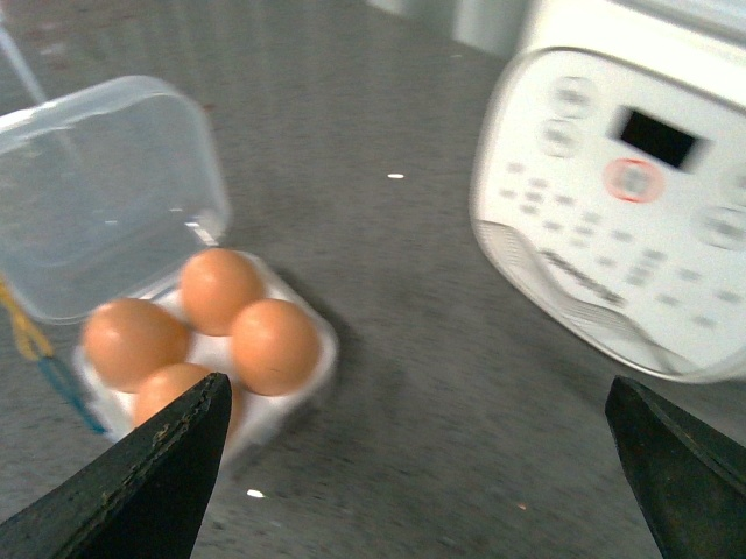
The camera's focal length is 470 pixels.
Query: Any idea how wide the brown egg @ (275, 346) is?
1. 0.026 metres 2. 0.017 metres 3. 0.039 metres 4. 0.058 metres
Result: 3.
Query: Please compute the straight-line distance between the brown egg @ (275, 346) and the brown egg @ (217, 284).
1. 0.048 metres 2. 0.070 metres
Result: 1.
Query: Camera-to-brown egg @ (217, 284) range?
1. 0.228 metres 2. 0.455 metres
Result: 1.
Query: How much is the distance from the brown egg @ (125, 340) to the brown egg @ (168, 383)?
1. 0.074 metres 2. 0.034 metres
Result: 2.
